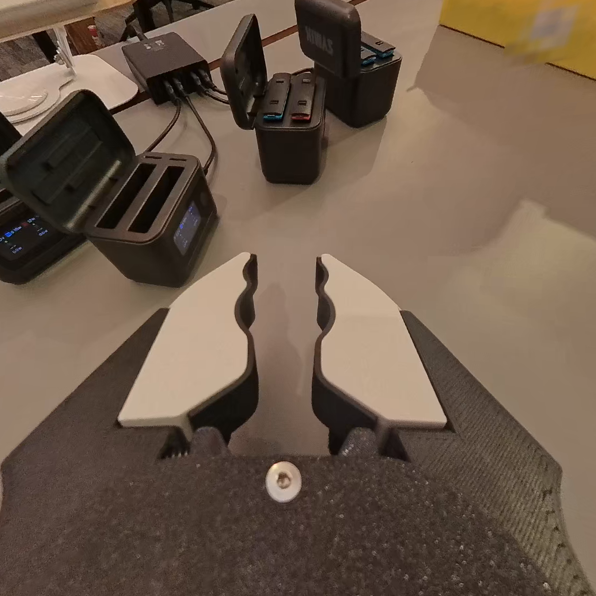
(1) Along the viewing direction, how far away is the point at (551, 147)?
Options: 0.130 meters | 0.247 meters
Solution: 0.247 meters
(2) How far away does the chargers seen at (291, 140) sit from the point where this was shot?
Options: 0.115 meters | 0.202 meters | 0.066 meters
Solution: 0.202 meters
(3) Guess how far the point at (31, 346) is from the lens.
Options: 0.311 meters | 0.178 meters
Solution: 0.178 meters
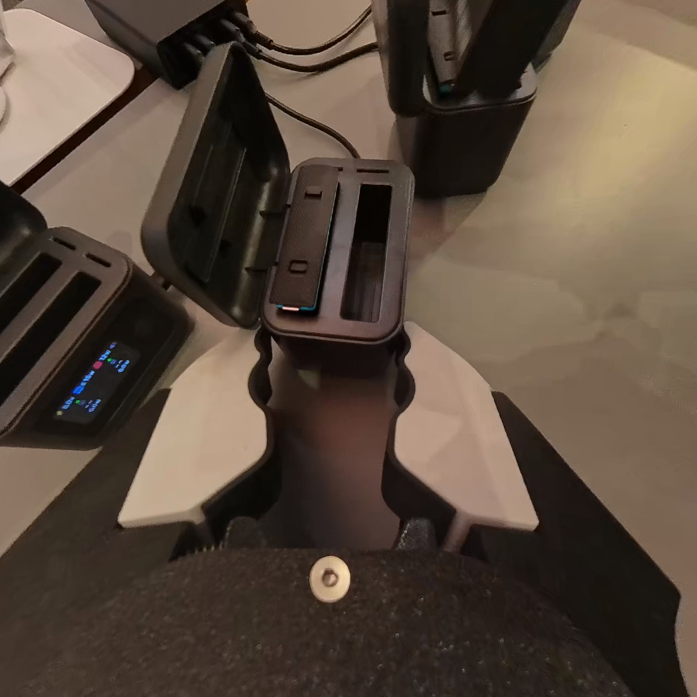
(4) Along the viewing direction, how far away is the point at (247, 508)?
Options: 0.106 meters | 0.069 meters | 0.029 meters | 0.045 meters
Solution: 0.069 meters
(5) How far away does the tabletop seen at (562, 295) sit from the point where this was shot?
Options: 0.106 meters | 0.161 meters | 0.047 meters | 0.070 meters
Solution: 0.161 meters
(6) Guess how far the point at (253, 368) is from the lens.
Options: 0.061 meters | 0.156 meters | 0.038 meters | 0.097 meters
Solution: 0.097 meters
